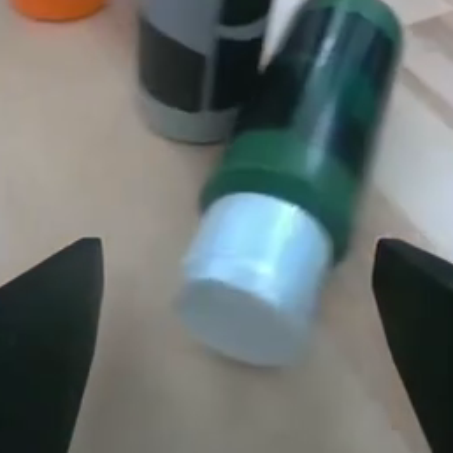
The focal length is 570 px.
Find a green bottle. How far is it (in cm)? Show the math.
Location: (283, 188)
Opposite edges: (227, 151), (359, 195)
Size in pixels = √((359 − 227)² + (195 − 151)²) = 139 px
True size ≈ 2.8 cm
Depth = focal length × true size / size in pixels = 570 × 2.8 / 139 = 11.5 cm
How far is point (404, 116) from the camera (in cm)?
17.1
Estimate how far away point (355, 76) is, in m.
0.129
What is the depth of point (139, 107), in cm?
16.4
